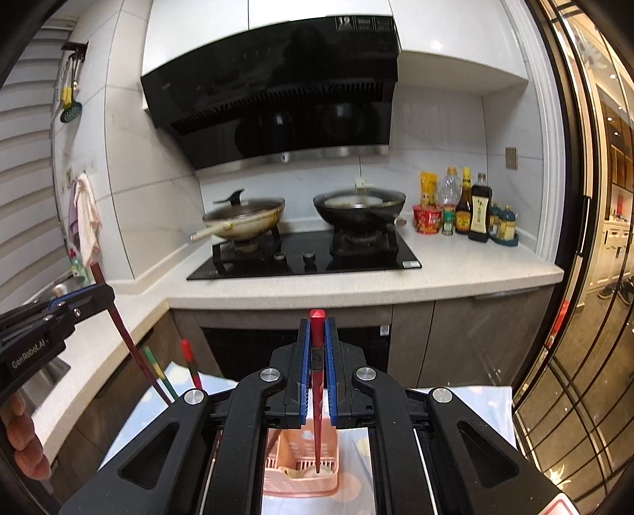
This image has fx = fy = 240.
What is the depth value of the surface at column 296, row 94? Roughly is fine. Close to 70 centimeters.
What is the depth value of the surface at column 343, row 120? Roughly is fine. Close to 83 centimeters.
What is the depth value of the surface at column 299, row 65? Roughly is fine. Close to 57 centimeters.
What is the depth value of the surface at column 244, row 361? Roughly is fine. Close to 77 centimeters.
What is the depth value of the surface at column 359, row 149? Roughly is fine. Close to 94 centimeters.
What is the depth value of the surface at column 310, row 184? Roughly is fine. Close to 108 centimeters.
